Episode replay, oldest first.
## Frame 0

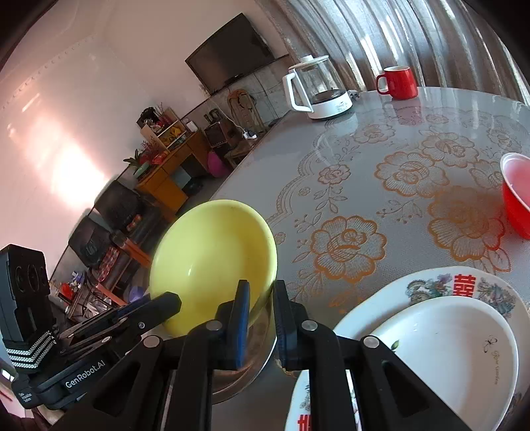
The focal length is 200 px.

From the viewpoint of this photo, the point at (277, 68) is 145.4 centimeters away.
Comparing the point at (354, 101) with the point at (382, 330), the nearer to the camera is the point at (382, 330).
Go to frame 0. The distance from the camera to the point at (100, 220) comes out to 215.6 centimeters.
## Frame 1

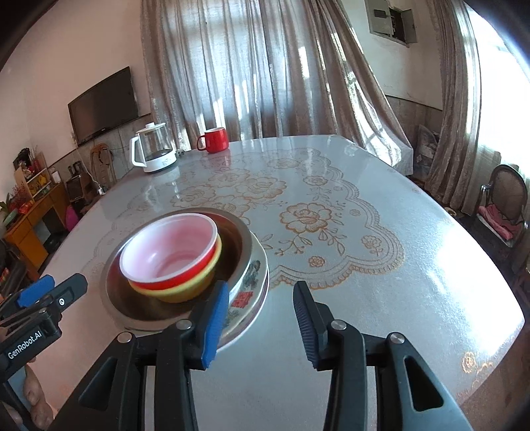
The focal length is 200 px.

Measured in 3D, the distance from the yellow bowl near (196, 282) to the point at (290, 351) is 11.1 centimeters.
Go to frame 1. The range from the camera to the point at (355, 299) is 20.3 centimeters.
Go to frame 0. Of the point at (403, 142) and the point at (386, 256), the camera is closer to the point at (386, 256).
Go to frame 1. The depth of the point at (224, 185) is 46.7 centimeters.
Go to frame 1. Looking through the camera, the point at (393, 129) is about 144.1 centimeters away.
